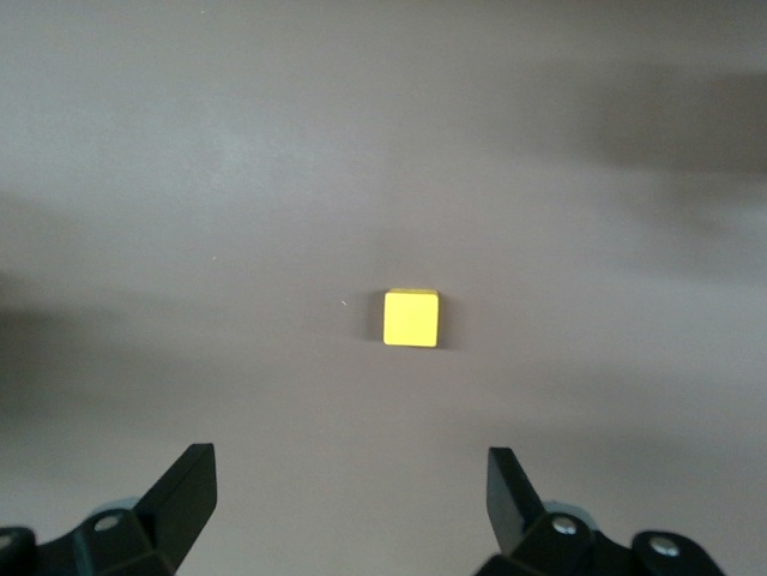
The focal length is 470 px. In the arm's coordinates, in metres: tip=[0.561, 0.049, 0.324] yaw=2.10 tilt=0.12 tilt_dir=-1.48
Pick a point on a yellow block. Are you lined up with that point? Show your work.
Yellow block: pixel (411, 311)
Where the gripper would land: (403, 333)
Gap right in the picture ≈ 0.008 m
Gap up in the picture ≈ 0.021 m
Picture right, in the arm's axes = (cos(yaw), sin(yaw)) = (cos(2.10), sin(2.10)) = (-0.505, 0.863)
Picture up, in the arm's axes = (-sin(yaw), cos(yaw)) = (-0.863, -0.505)
Move = gap right × picture right + gap up × picture up = 0.008 × (-0.505, 0.863) + 0.021 × (-0.863, -0.505) = (-0.022, -0.004) m
New position = tip + move = (0.561, 0.049) + (-0.022, -0.004) = (0.539, 0.045) m
Length of the move = √((-0.022)² + (-0.004)²) = 0.022 m
Lined up (within 0.02 m)? 0.022 ≥ 0.02, so no
